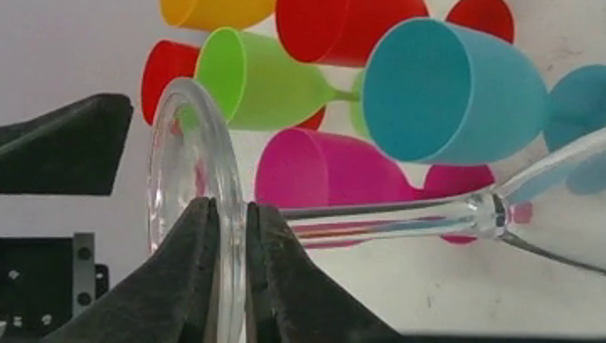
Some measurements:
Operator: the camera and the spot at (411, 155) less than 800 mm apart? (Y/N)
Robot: Y
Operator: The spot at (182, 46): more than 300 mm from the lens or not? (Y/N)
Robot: Y
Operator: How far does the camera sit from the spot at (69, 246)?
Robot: The camera is 312 mm from the spot at (69, 246).
